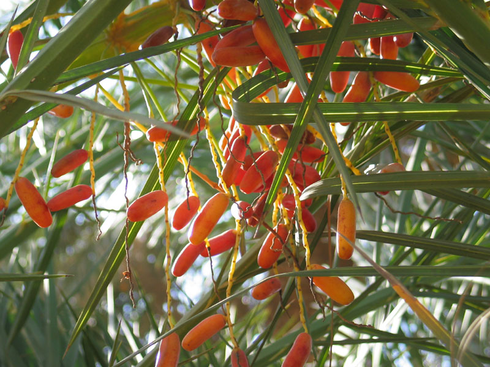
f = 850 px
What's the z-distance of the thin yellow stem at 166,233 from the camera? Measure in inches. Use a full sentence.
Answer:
The distance between the lens and the thin yellow stem at 166,233 is 18.0in.
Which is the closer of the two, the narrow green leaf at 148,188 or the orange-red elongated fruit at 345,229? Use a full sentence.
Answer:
When the narrow green leaf at 148,188 and the orange-red elongated fruit at 345,229 are compared by distance to the camera, the closer is the orange-red elongated fruit.
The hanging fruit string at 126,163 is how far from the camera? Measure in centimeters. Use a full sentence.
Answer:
Measured from the camera, the hanging fruit string at 126,163 is 47.8cm away.
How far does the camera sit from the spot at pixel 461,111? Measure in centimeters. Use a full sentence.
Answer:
Seen from the camera, the spot at pixel 461,111 lies at a depth of 43.2cm.
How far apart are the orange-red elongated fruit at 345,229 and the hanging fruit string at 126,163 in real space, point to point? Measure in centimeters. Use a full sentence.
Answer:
Between the orange-red elongated fruit at 345,229 and the hanging fruit string at 126,163, the distance is 13.1cm.
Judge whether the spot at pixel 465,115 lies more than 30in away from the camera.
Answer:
No
